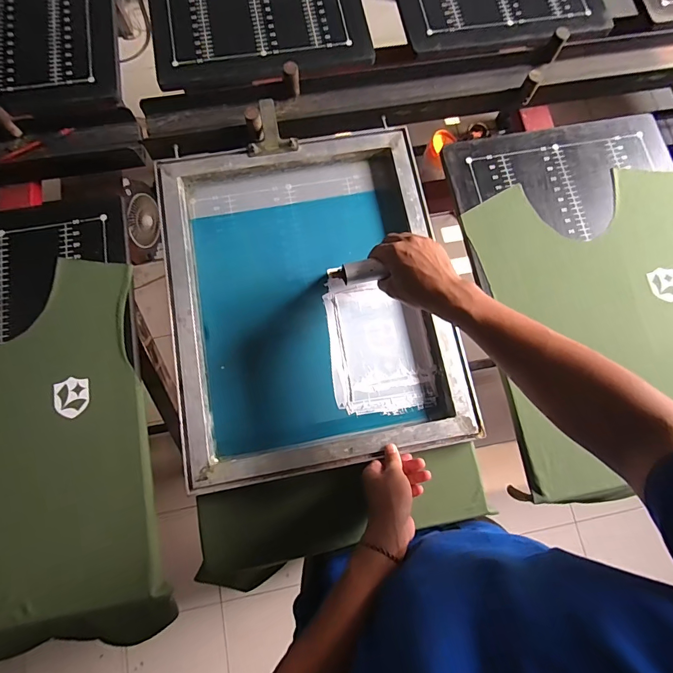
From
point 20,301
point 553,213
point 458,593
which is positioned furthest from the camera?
point 553,213

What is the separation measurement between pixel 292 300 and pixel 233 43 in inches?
20.68

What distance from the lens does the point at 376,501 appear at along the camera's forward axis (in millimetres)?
479

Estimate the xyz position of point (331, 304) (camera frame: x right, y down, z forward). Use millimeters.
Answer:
(-8, -51, 617)

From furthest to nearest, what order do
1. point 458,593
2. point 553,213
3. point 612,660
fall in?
point 553,213 > point 458,593 > point 612,660

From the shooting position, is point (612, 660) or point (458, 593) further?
point (458, 593)

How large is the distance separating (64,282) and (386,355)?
51.2cm

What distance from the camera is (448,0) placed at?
0.774 meters

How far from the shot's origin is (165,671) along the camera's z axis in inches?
50.94

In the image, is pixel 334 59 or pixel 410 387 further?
pixel 334 59

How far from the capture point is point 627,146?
2.333 ft

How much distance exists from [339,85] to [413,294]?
1.627 feet

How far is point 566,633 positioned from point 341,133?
69.2 cm

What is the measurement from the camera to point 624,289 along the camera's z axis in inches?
25.45

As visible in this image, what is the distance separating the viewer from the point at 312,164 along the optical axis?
2.169ft

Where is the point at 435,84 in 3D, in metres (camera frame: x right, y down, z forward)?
(0.185, -0.471, 0.731)

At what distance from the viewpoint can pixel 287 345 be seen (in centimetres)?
60.8

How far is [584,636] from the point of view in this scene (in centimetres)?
23.9

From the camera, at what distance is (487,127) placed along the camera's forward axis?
1712 millimetres

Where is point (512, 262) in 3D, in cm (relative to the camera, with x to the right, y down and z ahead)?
(30.0, -12.6, 66.6)

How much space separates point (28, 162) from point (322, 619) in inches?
31.93

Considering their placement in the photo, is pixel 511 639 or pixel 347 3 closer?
pixel 511 639

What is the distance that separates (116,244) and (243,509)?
458 millimetres
